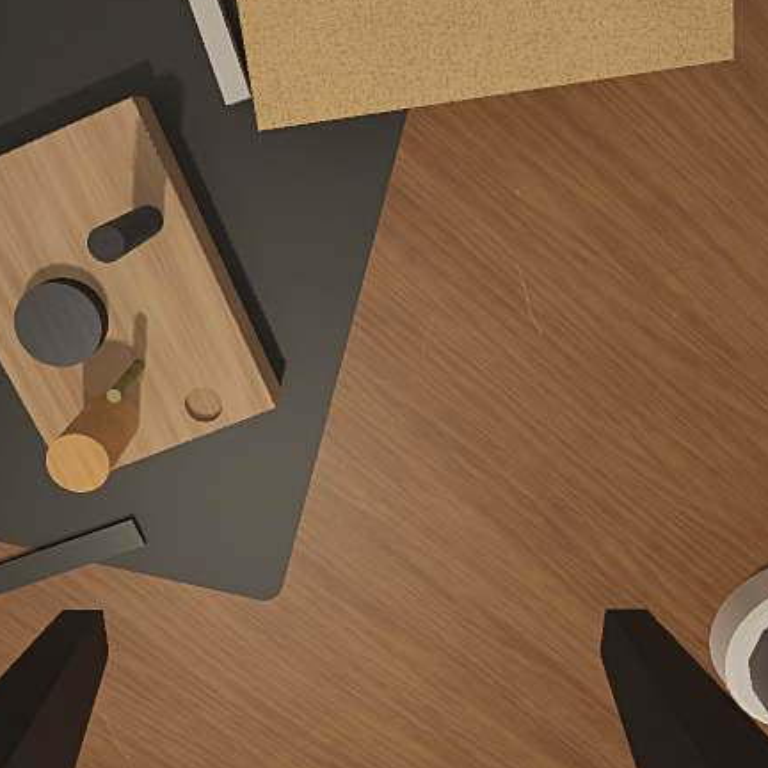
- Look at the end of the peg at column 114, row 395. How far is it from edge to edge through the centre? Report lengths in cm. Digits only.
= 0.6
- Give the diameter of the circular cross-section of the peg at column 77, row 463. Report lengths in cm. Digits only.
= 2.6
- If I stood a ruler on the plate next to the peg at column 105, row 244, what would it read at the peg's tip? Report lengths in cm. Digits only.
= 5.8
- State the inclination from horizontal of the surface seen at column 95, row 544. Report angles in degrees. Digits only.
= 1
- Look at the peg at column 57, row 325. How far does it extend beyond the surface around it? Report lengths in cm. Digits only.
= 1.0
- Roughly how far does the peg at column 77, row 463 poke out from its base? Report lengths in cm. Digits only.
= 4.5
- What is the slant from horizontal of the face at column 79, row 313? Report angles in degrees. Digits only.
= 0
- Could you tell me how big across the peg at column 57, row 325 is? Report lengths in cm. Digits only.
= 3.8
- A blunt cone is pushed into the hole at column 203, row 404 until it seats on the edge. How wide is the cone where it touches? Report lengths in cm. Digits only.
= 1.7
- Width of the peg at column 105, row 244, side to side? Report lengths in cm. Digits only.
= 1.3
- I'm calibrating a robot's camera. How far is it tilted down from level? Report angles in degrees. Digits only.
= 69
